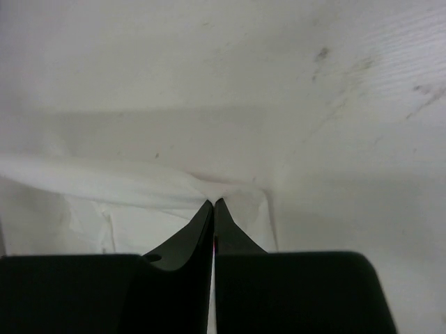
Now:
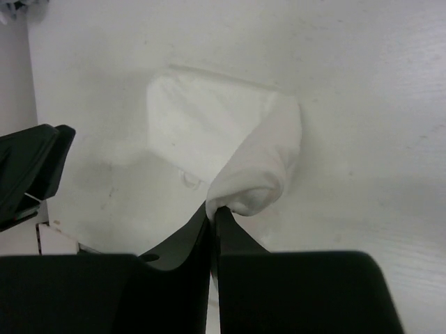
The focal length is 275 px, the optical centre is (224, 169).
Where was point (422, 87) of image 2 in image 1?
[293, 96]
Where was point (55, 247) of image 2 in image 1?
hidden
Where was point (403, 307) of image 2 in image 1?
hidden
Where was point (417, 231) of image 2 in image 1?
[309, 224]
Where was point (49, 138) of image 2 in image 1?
moved
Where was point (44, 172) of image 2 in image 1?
out of view
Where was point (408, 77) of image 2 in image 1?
[282, 88]
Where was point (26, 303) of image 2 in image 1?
on the gripper
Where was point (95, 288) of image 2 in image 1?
on the gripper
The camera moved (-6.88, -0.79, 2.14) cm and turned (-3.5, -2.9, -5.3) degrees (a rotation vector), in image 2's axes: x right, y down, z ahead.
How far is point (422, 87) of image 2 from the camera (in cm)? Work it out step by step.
In image 1: (293, 96)
Lens distortion: small
With the camera's turn undone = (293, 96) rotated by (3.5, 2.9, 5.3) degrees = (317, 84)
Parallax in x = 317 − 422 = -105 px
Pixels from centre = 317 − 224 = 93 px
Depth = (focal length × move right − pixels from centre × move ahead) / parallax = (275 × (-6.88) − 93 × 2.14) / (-105) = (-1892 − 199.02) / (-105) = -2091.02 / (-105) = 19.9 cm
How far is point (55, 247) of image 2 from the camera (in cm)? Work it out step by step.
In image 1: hidden, so can't triangulate
Depth by eye ≈ 61.9 cm
